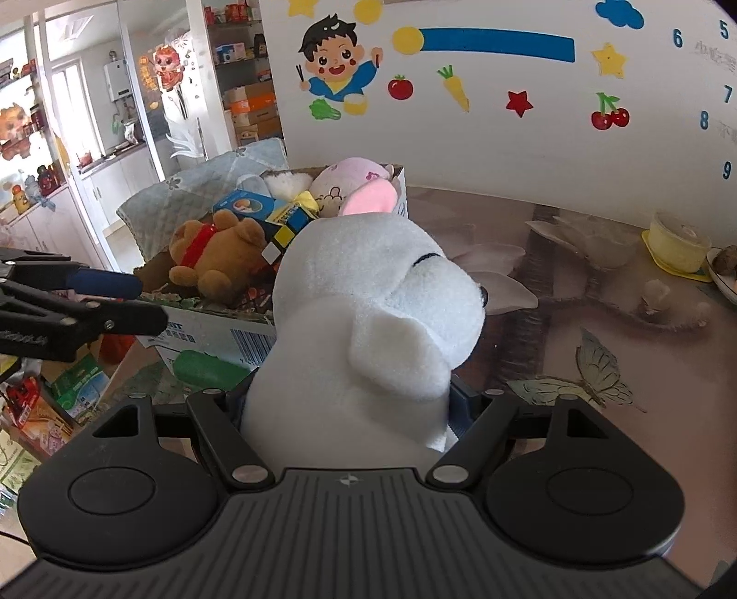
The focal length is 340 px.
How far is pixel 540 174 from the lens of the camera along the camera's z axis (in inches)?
22.96

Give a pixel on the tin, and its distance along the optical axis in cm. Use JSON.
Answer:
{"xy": [203, 369], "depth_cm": 26.7}

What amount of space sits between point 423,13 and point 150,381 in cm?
77.3

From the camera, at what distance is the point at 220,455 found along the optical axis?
0.197 feet

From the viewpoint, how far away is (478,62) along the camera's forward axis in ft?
1.688

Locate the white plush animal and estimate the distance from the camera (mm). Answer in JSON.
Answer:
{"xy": [369, 286], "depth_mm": 115}

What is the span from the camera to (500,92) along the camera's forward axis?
530mm

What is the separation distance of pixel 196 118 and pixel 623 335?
321.3 cm

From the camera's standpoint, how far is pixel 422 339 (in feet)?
0.337

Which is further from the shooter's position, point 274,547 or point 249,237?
point 249,237

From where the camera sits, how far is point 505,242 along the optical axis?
499mm

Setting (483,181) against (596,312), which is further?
(483,181)

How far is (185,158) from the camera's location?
102.77 inches

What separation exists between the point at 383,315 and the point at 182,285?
23.8 centimetres

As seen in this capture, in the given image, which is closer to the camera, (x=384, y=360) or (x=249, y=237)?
(x=384, y=360)

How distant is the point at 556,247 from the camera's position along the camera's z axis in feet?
1.545

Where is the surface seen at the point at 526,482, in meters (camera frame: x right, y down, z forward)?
(0.032, 0.035, 0.050)

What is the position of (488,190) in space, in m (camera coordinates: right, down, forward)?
(0.288, -0.212, 0.665)

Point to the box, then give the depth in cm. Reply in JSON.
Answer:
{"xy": [217, 327], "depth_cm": 24.5}

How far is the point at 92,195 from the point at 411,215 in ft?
11.749
